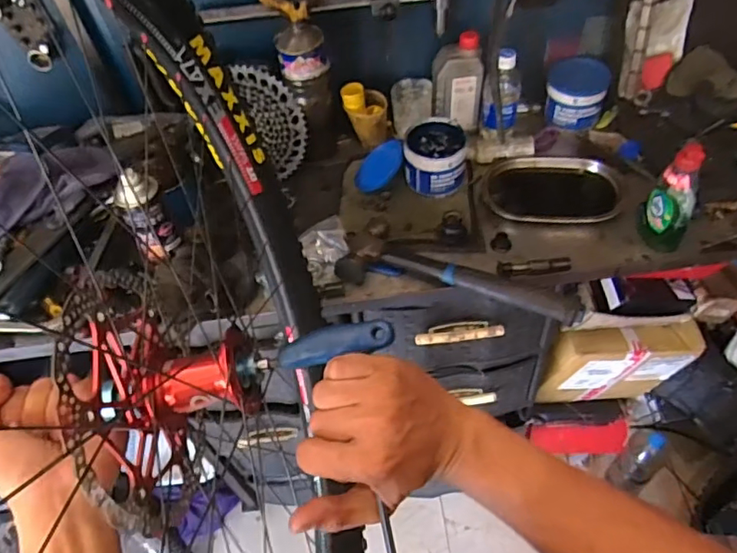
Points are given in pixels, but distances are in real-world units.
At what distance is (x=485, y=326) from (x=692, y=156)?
1.214 feet

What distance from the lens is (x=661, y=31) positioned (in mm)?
926

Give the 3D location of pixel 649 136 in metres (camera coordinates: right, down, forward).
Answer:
(0.486, -0.243, 0.954)

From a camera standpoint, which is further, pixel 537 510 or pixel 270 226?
pixel 270 226

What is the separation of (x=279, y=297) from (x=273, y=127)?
1.165 ft

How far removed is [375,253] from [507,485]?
0.48 meters

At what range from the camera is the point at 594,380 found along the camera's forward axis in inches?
46.52

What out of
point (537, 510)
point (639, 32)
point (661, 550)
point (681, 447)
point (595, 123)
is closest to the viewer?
point (661, 550)

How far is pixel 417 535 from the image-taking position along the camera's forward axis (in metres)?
1.38

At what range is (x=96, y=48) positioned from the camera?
34.65 inches

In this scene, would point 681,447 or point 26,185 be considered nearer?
point 26,185

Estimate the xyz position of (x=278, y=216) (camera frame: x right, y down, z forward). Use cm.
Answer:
(-11.5, -7.6, 70.1)

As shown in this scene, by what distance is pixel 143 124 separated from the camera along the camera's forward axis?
1.00m

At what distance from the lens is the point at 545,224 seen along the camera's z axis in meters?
0.89

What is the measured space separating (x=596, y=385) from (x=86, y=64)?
1.17 meters

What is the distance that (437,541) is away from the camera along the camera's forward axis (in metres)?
1.37

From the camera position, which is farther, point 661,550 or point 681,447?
point 681,447

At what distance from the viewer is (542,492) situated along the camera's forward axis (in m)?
0.38

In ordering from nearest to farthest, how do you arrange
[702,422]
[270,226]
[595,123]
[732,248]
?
[270,226], [732,248], [595,123], [702,422]

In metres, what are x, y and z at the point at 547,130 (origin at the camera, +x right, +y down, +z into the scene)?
(0.337, -0.275, 1.035)

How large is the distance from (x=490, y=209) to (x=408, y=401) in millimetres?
583

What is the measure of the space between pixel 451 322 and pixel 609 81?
505 mm

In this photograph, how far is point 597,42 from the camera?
95.3 cm
